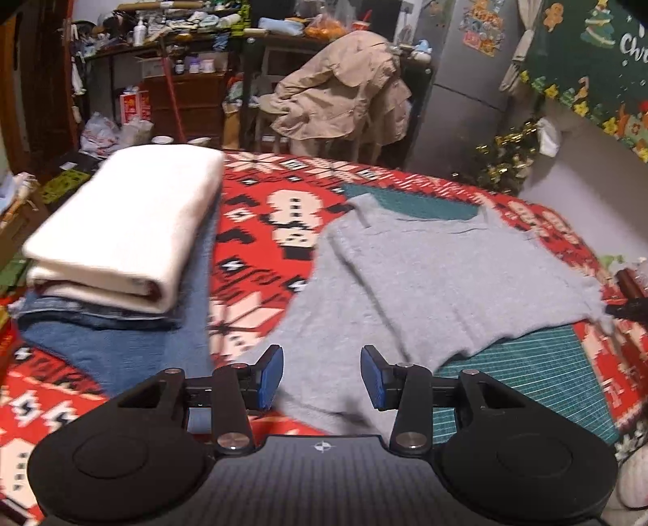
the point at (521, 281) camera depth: 345 mm
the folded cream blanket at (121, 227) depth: 188 mm
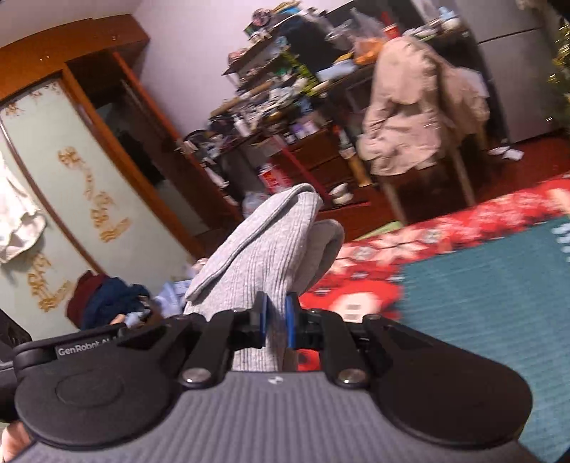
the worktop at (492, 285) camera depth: 236 mm
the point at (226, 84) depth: 1957 mm
